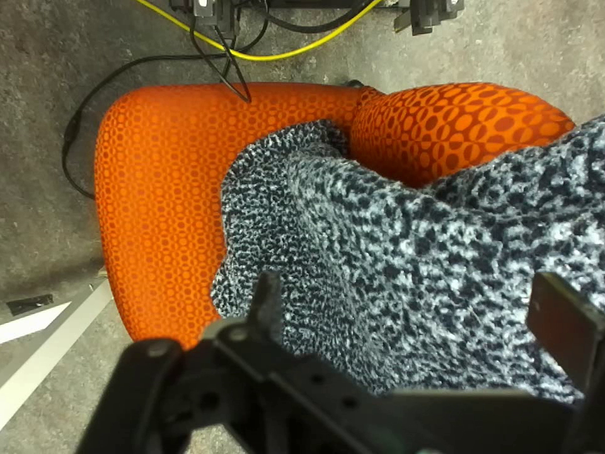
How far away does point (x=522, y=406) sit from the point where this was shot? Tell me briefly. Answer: The camera depth at point (x=522, y=406) is 92 millimeters.
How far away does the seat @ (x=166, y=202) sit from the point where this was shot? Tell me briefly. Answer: The camera depth at the seat @ (x=166, y=202) is 744 millimeters.
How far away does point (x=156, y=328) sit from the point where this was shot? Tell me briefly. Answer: The camera depth at point (x=156, y=328) is 827 millimeters.
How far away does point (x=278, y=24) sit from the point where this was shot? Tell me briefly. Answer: The camera depth at point (x=278, y=24) is 1158 millimeters.
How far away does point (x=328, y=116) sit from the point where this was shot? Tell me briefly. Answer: The camera depth at point (x=328, y=116) is 687 millimeters.
